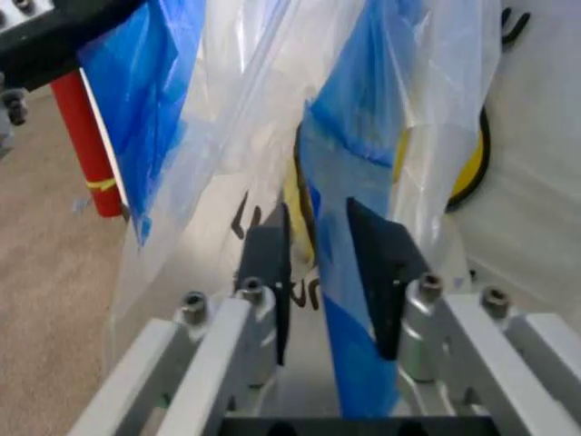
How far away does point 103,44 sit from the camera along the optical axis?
124mm

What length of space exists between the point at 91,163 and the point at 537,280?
1.044 metres

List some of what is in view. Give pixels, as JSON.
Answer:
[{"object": "bag", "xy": [349, 183]}]

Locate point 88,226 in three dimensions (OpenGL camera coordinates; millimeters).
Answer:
(-659, -21, -975)

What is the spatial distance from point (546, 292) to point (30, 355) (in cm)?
90.4

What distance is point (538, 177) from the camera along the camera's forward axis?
0.211 meters

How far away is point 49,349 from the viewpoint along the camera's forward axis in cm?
66.3

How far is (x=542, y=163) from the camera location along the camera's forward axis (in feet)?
0.677

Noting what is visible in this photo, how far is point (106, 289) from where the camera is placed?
784 millimetres

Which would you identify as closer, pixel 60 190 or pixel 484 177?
pixel 484 177

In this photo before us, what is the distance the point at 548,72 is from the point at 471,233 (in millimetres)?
107

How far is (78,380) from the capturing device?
613 mm

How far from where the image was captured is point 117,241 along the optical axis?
918 millimetres

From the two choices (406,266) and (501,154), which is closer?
(406,266)

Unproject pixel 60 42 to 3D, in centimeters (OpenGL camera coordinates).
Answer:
(-8.8, 5.1, -11.4)

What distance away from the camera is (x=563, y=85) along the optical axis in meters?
0.183

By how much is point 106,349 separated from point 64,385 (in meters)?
0.087

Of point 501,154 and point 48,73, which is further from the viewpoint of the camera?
point 501,154
